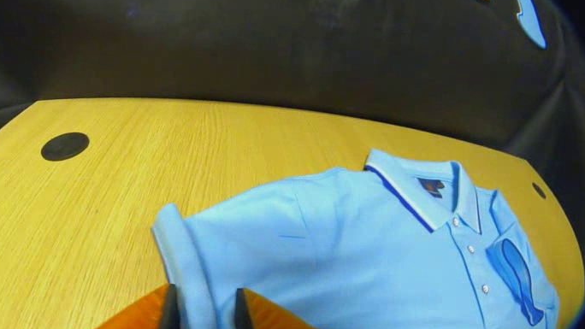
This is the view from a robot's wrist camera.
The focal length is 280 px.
(1) What is the Euclidean distance between pixel [157, 92] and pixel [227, 116], in mm? Answer in a sentence.
Solution: The straight-line distance between pixel [157, 92] and pixel [227, 116] is 109 millimeters.
(2) What is the Euclidean distance between pixel [330, 279] and pixel [410, 302], in mm? Answer in a sentence.
Solution: The straight-line distance between pixel [330, 279] and pixel [410, 302] is 65 millimeters.
(3) What is the Euclidean distance between pixel [285, 120] and pixel [74, 24], in mm? Answer in a sentence.
Solution: The straight-line distance between pixel [285, 120] and pixel [74, 24] is 299 millimeters.
(4) Please report the distance between the lens and pixel [330, 279]. Report lengths in mm. Answer in a sentence.
Solution: The depth of pixel [330, 279] is 157 millimeters.
